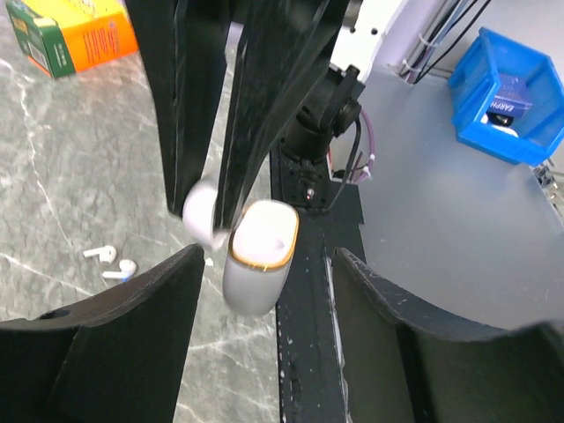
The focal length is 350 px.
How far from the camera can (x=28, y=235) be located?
1.122 ft

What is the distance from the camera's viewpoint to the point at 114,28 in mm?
478

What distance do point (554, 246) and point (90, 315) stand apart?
0.654 meters

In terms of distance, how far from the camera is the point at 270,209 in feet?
0.458

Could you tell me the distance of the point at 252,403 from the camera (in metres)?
0.313

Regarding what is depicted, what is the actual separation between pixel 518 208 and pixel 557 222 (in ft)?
0.243

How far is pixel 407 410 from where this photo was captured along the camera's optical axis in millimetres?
68

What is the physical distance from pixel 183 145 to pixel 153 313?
4.9 centimetres

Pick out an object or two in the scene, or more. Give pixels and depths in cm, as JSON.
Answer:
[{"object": "blue bin", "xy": [507, 106], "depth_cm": 64.8}, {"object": "white charging case", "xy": [258, 256], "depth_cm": 11.4}]

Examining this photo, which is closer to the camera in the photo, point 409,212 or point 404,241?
point 404,241

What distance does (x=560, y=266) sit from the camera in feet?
1.678

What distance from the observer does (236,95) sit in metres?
0.092

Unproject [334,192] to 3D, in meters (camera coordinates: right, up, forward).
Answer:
(0.073, 0.029, 0.469)

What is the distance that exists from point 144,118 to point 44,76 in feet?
0.481

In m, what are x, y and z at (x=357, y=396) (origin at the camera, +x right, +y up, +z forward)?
(0.022, -0.053, 0.100)

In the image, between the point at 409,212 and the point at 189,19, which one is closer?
the point at 189,19

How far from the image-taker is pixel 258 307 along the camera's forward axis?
120mm

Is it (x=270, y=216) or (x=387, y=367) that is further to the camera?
(x=270, y=216)
